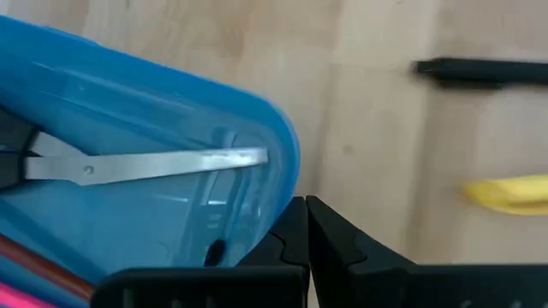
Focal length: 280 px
- Tell me the distance from the viewpoint to pixel <414, 130>. Answer in cm.
- 13.7 cm
- What's the 3D distance pixel <414, 130> to pixel <393, 169>? Answer in cm.
- 2.2 cm
- Could you tell me how far apart pixel <226, 173> and pixel <413, 44> really are? Answer in cm.
- 11.6 cm
